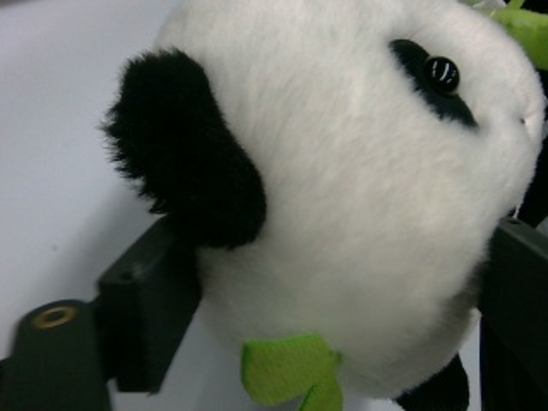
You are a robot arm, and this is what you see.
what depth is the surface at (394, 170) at 8.8 centimeters
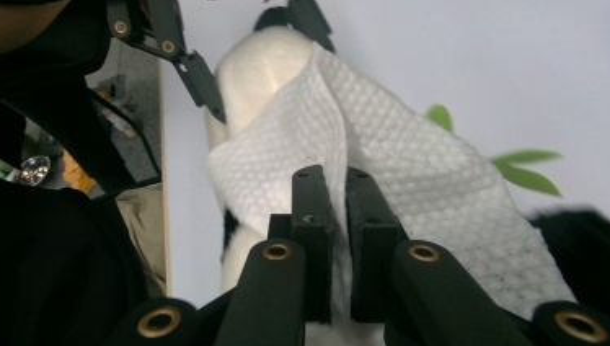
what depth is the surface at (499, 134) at 27.6 centimeters
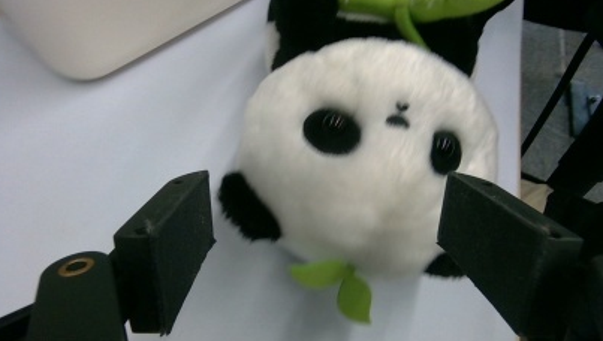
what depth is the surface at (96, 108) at 26.7 centimeters
